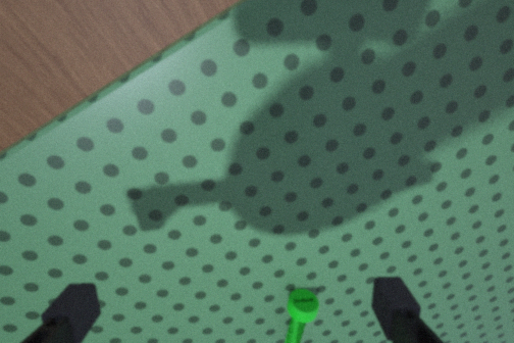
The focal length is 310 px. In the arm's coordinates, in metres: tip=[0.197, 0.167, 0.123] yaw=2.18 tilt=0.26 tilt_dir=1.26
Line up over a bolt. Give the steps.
Bolt: pixel (303, 312)
Going straight down, the gripper lands at: (225, 205)
Error right in the picture: about 0.039 m
Error up in the picture: about -0.070 m
Picture right, in the arm's axes = (cos(yaw), sin(yaw)) = (cos(2.18), sin(2.18)) = (-0.572, 0.820)
Picture up, in the arm's axes = (-sin(yaw), cos(yaw)) = (-0.820, -0.572)
Move = error right * picture right + error up * picture up = 0.039 * (-0.572, 0.820) + (-0.070) * (-0.820, -0.572) = (0.035, 0.072) m
Goal = tip + move = (0.197, 0.167) + (0.035, 0.072) = (0.232, 0.239) m
Length of the move = sqrt(0.035^2 + 0.072^2) = 0.080 m
Lined up before moving (within 0.02 m)? 0.080 >= 0.02, so no
